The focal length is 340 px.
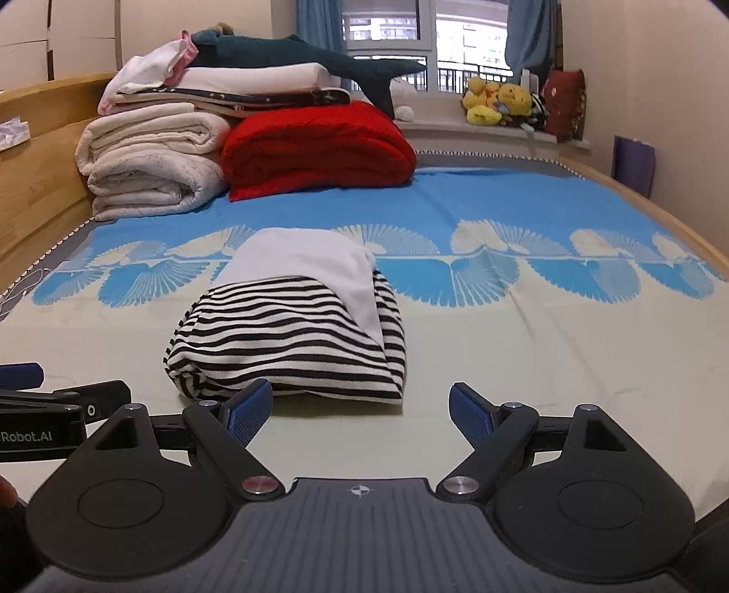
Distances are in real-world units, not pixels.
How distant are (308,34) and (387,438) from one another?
2.104 meters

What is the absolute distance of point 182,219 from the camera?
88.0 centimetres

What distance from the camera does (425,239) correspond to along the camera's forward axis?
0.675 metres

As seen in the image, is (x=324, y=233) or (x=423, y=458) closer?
(x=423, y=458)

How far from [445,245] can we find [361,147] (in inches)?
17.58

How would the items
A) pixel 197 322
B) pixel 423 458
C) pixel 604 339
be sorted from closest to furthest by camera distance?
1. pixel 423 458
2. pixel 197 322
3. pixel 604 339

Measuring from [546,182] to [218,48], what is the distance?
126.8 centimetres

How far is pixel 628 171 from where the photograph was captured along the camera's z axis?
1090 mm

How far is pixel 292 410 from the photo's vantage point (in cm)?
34.0

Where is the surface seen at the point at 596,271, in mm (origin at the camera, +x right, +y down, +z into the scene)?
(464, -70, 554)

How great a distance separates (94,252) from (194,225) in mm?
334

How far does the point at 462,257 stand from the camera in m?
0.601

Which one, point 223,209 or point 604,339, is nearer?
point 604,339

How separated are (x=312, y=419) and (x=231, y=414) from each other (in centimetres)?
25.2

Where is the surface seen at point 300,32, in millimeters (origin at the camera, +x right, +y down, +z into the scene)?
(-355, -1607, 1494)

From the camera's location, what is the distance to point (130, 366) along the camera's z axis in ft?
1.294

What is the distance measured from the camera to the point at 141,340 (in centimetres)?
43.8

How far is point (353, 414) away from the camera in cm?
33.4

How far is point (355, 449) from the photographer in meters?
0.301

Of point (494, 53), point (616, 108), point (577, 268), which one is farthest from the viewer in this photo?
point (494, 53)

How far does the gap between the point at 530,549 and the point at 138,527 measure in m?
0.063

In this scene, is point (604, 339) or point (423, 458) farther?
point (604, 339)

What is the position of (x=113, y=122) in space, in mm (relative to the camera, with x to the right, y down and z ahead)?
(-850, -632, 808)
